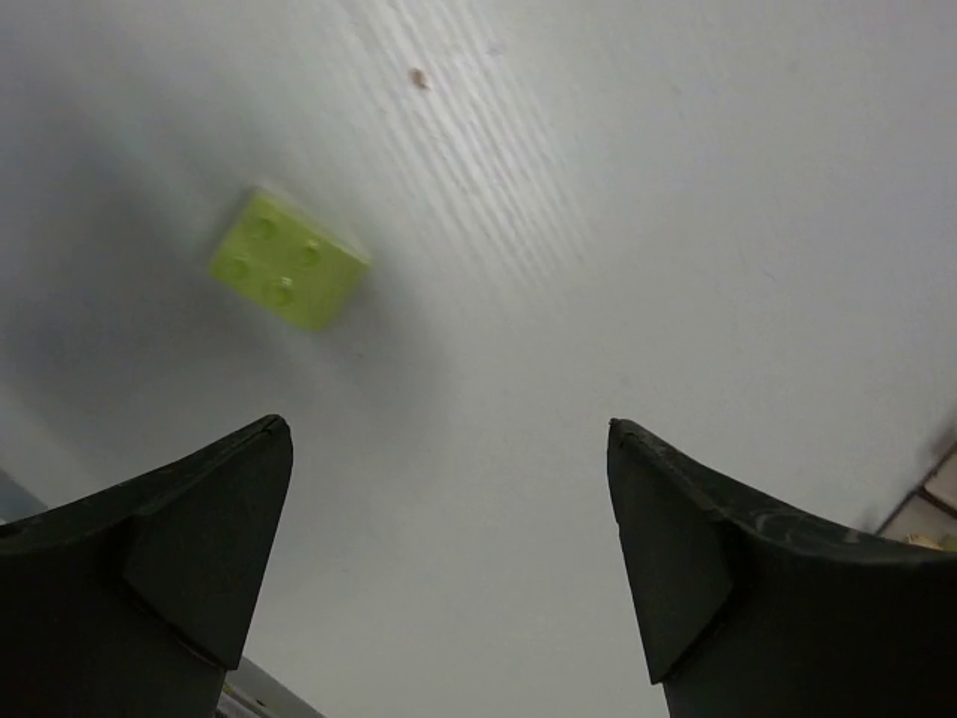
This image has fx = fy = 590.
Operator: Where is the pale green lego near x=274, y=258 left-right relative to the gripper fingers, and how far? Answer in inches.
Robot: 2.3 in to the left.
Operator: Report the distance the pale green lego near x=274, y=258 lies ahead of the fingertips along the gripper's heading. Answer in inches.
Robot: 2.6 in.
